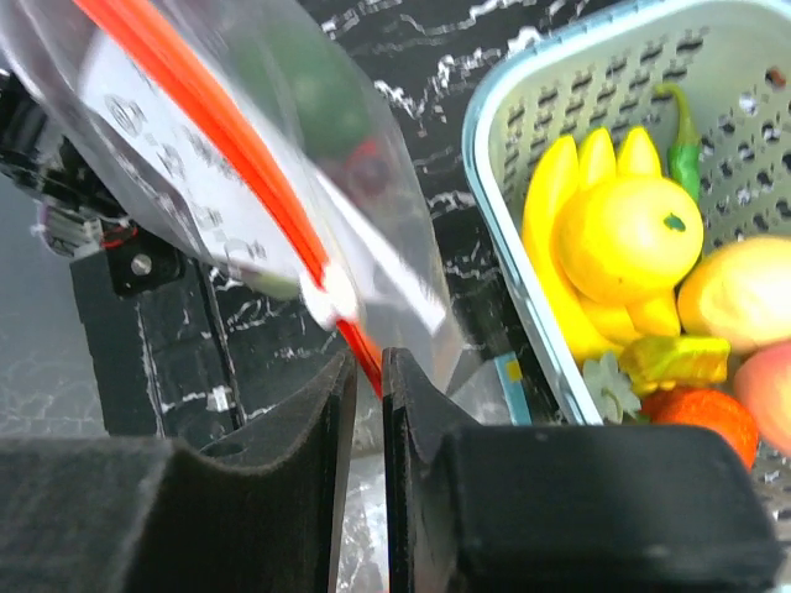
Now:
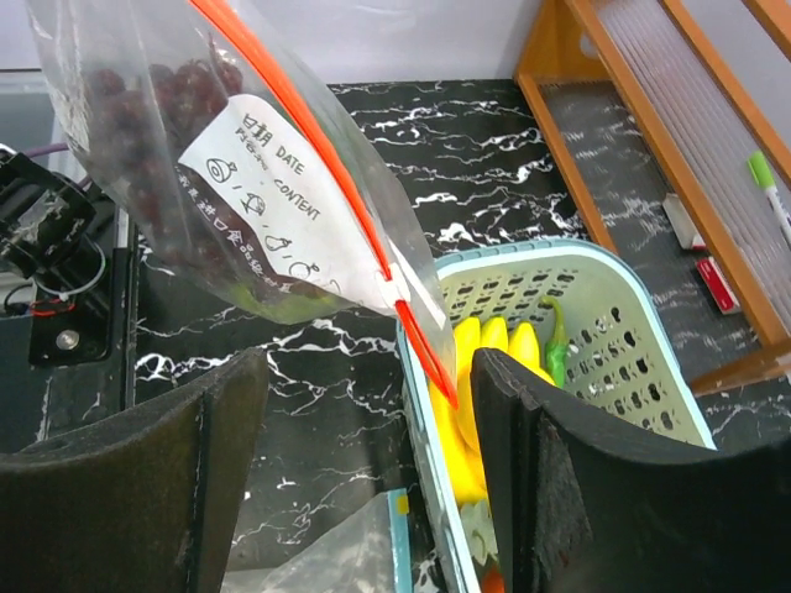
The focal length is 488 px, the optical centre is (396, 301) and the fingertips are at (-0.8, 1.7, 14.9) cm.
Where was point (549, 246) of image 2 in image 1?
[660, 2]
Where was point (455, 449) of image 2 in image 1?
[565, 299]
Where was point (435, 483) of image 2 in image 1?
[544, 343]
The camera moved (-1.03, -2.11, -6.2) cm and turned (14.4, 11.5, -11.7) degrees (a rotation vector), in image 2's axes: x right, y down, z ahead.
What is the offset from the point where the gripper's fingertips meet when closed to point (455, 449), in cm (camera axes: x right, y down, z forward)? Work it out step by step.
Same point in image 1: (565, 299)
Lens distortion: small
Without the rotation = (565, 299) rotated by (-14.4, -11.5, 11.7) degrees = (450, 446)
Shift in x = 450 − 455 = -5 px, too small to triangulate
Depth ≈ 37.9 cm
Right of the camera = (x − centre x) × depth ÷ focal length = (455 − 396) × 37.9 ÷ 488 = 4.6 cm
Down from the camera = (y − centre y) × depth ÷ focal length = (449 − 301) × 37.9 ÷ 488 = 11.5 cm
Offset = (right, down, depth) − fingertips = (4.6, 11.5, 37.9) − (-0.8, 1.7, 14.9) = (5.4, 9.8, 23.0) cm
Between the fingers? no
